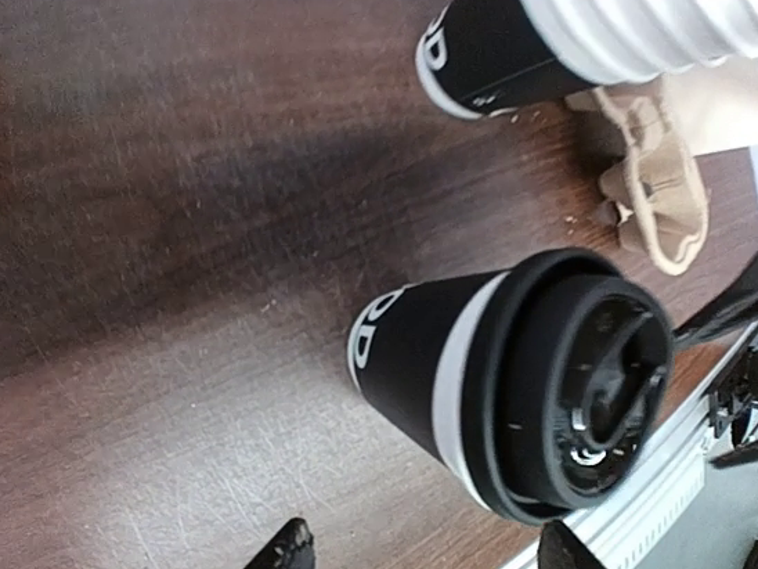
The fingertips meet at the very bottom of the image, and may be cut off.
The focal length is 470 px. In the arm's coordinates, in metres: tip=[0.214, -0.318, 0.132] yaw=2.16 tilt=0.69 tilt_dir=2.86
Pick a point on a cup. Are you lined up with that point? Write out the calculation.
Cup: at (524, 373)
Where the gripper would land if lowered vertically: (277, 418)
Error right in the image ≈ 0.032 m
Error up in the image ≈ 0.036 m
Image right, in the arm's axes = (cos(yaw), sin(yaw)) = (cos(2.16), sin(2.16)) = (-0.556, 0.831)
Image up, in the arm's axes = (-sin(yaw), cos(yaw)) = (-0.831, -0.556)
Move = error right × image right + error up × image up = 0.032 × (-0.556, 0.831) + 0.036 × (-0.831, -0.556) = (-0.048, 0.007) m
New position = tip + move = (0.214, -0.318) + (-0.048, 0.007) = (0.166, -0.311) m
Length of the move = √((-0.048)² + 0.007²) = 0.049 m
Lined up (within 0.02 m)? 0.049 ≥ 0.02, so no
